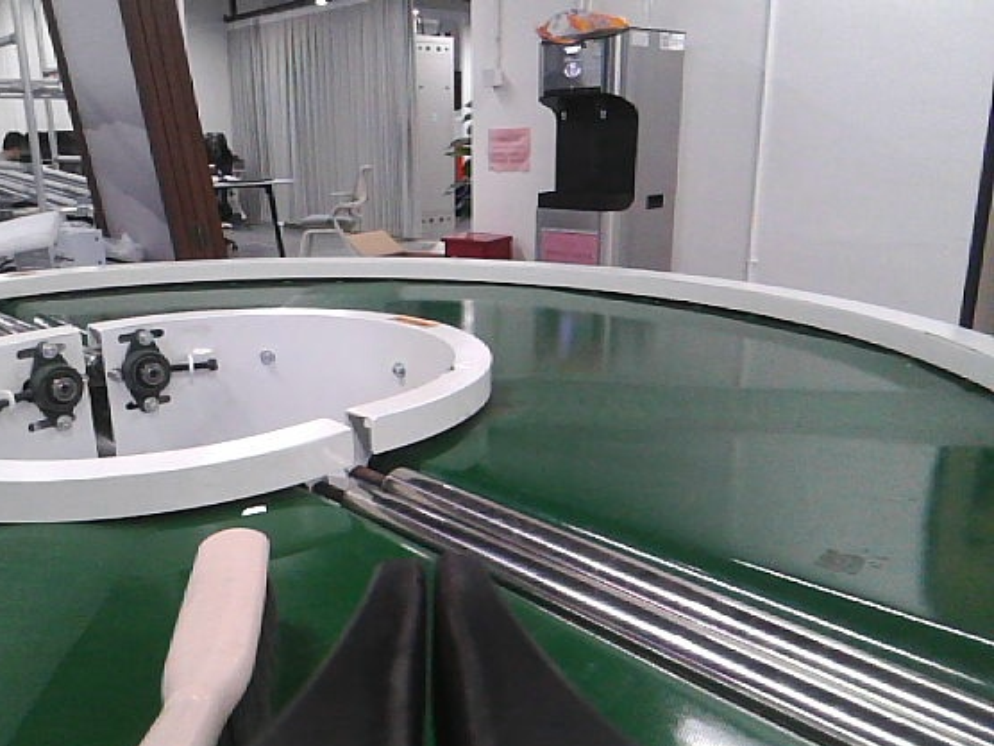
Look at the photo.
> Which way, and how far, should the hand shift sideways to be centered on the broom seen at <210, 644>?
left 8.7 cm
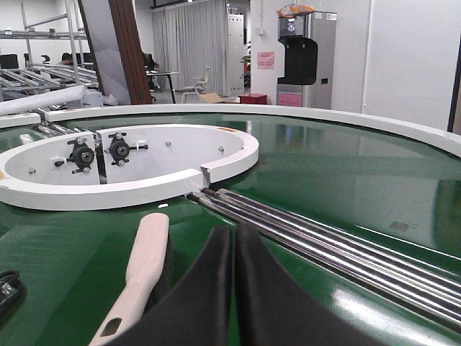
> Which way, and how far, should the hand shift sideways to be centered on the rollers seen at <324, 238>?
right 13.9 cm
